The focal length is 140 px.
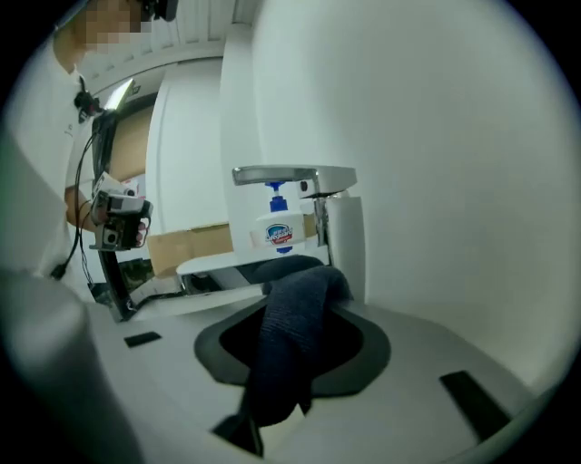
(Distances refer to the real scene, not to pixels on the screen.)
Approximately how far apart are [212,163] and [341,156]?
973 millimetres

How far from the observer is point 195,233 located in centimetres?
79.9

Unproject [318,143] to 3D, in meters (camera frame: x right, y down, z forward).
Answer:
(0.048, -0.154, 0.222)

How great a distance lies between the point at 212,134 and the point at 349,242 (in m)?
1.181

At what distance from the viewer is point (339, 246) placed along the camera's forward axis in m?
0.105

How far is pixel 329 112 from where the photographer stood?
6.79 inches

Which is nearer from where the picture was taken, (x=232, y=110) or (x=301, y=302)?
(x=301, y=302)

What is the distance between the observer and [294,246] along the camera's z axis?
0.707ft

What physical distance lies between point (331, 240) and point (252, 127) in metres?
0.774

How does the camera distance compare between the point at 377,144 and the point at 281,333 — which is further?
the point at 377,144

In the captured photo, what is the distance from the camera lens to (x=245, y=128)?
23.48 inches

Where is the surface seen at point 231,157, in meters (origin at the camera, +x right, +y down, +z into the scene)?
(-0.293, -0.348, 0.590)

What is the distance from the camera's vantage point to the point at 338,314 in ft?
0.237

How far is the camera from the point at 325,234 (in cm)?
10.3

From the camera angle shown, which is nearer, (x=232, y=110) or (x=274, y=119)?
(x=274, y=119)

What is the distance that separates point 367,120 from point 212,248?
0.976 metres

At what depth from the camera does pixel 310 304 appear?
0.268 ft

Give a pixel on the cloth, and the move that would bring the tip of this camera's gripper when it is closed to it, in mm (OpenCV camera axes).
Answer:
[289, 331], offset (6, 7, -37)
